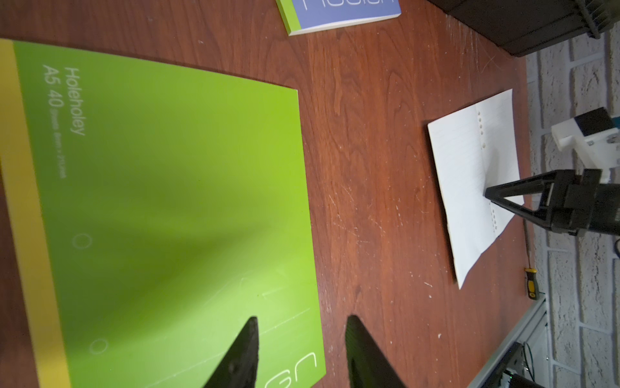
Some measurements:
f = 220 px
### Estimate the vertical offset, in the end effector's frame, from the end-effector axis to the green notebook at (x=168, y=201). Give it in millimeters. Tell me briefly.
Should be 31 mm up.

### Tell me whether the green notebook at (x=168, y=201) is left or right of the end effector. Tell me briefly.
Left!

